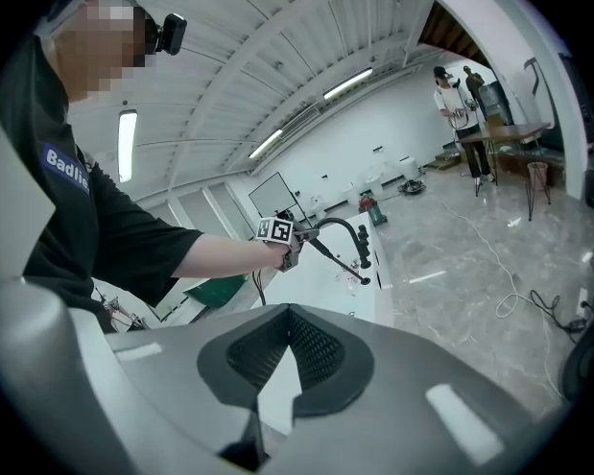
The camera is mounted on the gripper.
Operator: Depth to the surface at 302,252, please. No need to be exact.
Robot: 5 ft
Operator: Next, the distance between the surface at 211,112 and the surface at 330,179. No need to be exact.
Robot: 12 ft
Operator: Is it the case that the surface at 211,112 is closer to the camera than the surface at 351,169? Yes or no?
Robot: yes
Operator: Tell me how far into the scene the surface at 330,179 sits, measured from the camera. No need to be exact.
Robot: 15 ft
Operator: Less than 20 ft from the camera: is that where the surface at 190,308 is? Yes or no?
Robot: yes
